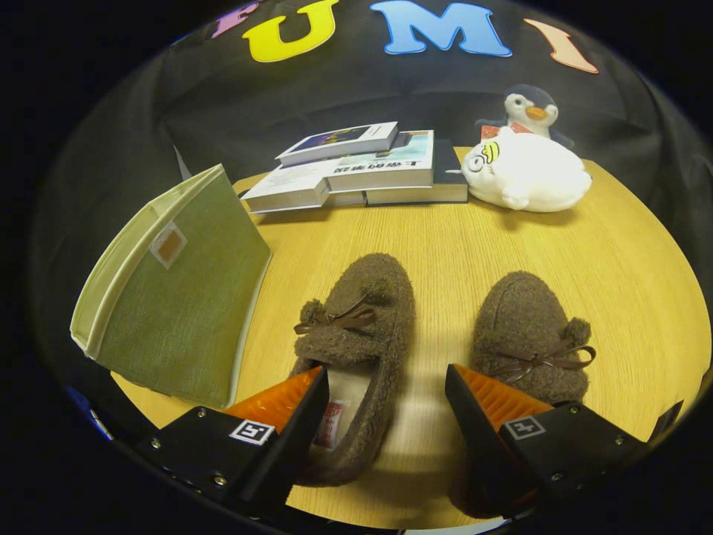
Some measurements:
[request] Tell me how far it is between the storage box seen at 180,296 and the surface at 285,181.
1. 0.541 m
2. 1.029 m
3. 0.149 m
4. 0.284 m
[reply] 4.
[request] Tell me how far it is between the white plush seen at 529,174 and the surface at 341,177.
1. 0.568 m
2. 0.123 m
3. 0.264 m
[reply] 3.
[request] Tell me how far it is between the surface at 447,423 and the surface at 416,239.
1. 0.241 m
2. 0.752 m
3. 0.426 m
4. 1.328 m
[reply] 1.
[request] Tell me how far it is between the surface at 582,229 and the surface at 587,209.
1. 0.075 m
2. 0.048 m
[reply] 1.
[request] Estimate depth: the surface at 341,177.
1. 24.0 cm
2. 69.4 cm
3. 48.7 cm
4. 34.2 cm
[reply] 4.
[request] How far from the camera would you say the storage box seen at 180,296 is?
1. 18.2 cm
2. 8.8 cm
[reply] 1.
